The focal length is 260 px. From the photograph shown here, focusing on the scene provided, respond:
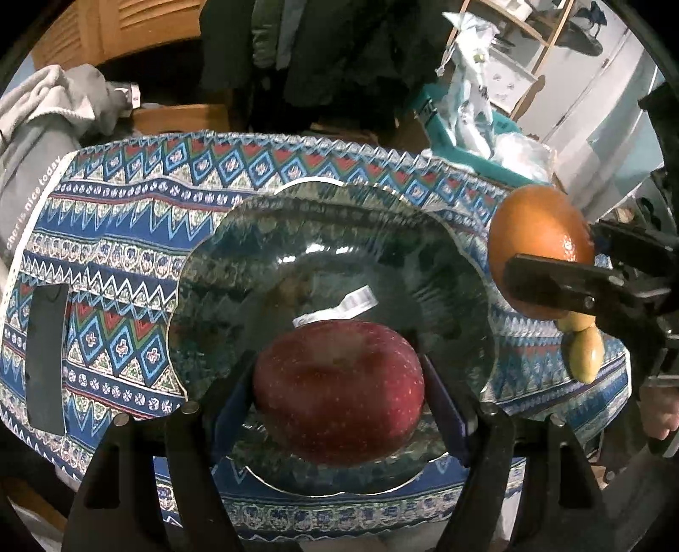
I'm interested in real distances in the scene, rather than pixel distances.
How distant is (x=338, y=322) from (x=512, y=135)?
617 mm

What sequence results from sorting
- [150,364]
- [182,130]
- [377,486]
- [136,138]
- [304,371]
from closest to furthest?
[304,371], [377,486], [150,364], [136,138], [182,130]

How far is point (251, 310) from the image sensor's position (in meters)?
0.214

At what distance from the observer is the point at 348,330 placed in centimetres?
10.0

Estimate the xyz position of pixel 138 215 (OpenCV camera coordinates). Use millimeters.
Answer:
(-203, -73, 202)

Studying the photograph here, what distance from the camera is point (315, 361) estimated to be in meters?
0.084

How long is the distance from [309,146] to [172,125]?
575 millimetres

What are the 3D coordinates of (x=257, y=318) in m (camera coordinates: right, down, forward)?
(-0.068, 0.027, 0.212)

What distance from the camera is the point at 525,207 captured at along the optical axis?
0.085 m

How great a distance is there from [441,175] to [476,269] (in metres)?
0.151

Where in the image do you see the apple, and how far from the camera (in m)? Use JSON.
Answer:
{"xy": [339, 382], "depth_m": 0.078}

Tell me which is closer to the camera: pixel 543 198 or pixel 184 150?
pixel 543 198

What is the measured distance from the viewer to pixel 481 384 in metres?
0.158

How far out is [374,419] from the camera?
0.244 feet

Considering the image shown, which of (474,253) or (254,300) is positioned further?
(474,253)

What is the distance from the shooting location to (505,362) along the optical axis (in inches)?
8.62

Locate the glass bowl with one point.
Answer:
(424, 221)

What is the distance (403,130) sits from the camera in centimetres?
51.8

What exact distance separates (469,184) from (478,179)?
3.1 cm
